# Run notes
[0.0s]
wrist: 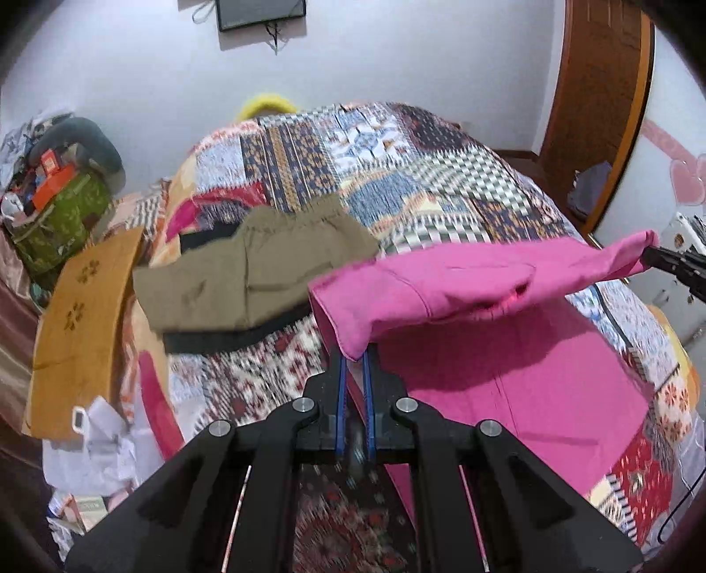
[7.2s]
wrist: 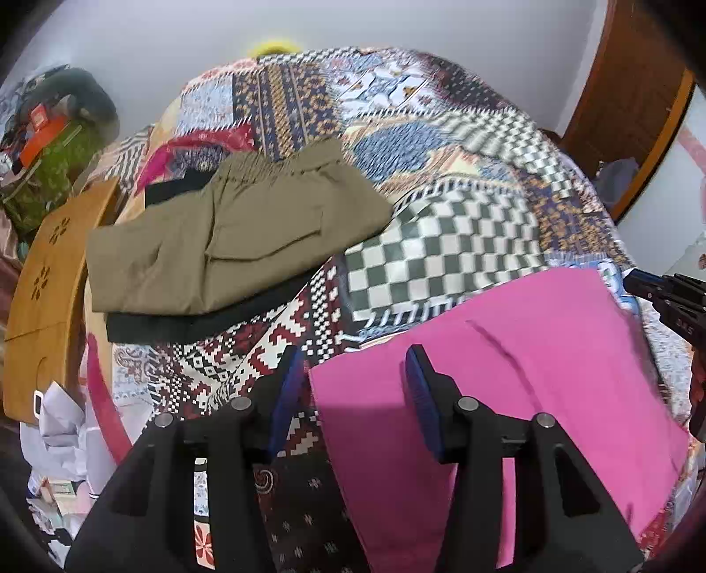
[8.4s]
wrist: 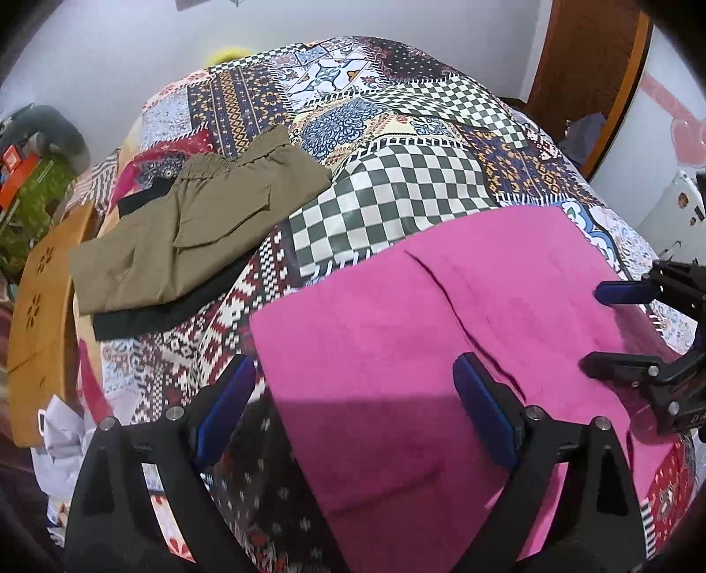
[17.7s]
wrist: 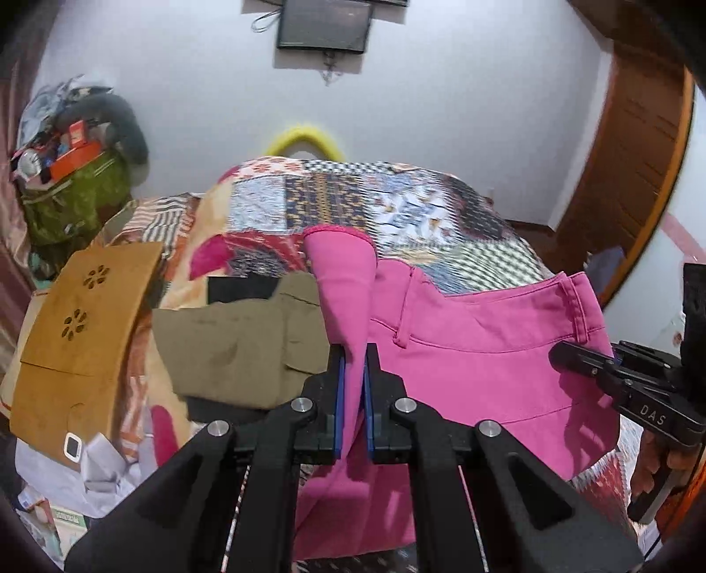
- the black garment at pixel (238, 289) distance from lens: 40cm
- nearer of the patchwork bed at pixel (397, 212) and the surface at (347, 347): the surface at (347, 347)
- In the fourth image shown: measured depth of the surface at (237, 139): 112cm
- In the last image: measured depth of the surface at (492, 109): 121cm
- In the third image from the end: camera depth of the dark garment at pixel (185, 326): 22cm
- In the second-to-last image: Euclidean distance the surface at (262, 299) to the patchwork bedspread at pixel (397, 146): 18cm
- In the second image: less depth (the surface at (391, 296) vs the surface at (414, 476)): the surface at (414, 476)
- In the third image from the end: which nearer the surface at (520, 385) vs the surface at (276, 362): the surface at (520, 385)
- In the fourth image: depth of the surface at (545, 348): 15cm
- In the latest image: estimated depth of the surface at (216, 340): 32cm
